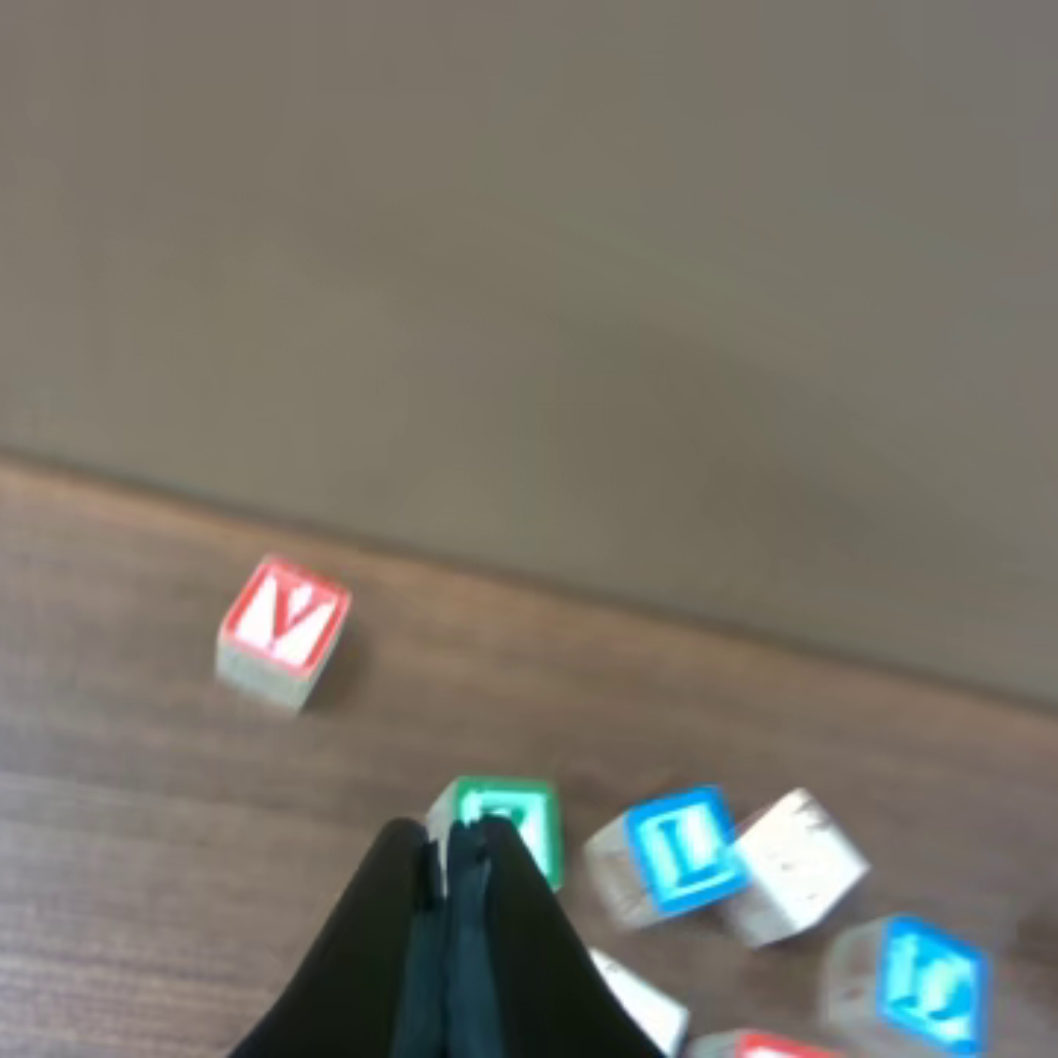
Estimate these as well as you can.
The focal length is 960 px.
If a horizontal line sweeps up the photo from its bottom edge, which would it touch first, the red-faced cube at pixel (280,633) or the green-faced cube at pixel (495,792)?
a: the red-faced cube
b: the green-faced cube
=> b
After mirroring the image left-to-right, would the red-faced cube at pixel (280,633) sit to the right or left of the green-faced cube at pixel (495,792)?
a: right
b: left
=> a
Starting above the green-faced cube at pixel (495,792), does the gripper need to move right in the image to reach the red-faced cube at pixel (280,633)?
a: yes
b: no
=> b
